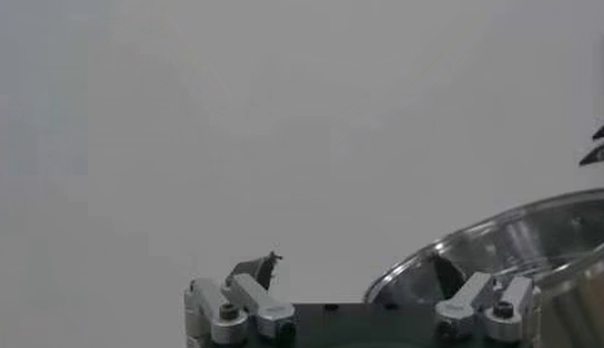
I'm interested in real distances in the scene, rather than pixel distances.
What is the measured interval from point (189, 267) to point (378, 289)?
1.141 feet

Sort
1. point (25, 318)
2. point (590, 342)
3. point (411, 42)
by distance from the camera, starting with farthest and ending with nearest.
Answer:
point (411, 42) > point (25, 318) > point (590, 342)

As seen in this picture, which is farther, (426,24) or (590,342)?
(426,24)

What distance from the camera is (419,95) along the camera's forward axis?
794mm

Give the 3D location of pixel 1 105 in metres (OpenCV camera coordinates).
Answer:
(-0.472, -0.109, 0.684)

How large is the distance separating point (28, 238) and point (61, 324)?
5.69 inches

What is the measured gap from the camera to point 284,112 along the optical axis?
2.461 ft

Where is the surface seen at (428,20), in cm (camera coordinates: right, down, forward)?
(25.4, -30.8, 81.1)

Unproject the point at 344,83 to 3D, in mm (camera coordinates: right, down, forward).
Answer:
(81, -168, 770)

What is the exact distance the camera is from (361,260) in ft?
2.434

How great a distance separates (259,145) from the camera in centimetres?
73.9

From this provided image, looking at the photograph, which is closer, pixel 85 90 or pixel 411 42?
pixel 85 90

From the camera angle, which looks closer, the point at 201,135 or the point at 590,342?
the point at 590,342

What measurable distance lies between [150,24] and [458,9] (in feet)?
1.958

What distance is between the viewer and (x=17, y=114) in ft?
2.253

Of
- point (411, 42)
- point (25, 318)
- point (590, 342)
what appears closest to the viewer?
point (590, 342)

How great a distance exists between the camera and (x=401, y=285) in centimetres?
52.0

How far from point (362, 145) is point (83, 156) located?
47.2 cm

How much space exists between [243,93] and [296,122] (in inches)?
4.18

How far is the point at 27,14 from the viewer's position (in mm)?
690

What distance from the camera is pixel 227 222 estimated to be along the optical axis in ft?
2.362

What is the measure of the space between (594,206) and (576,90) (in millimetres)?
563

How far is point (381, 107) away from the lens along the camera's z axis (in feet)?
2.553
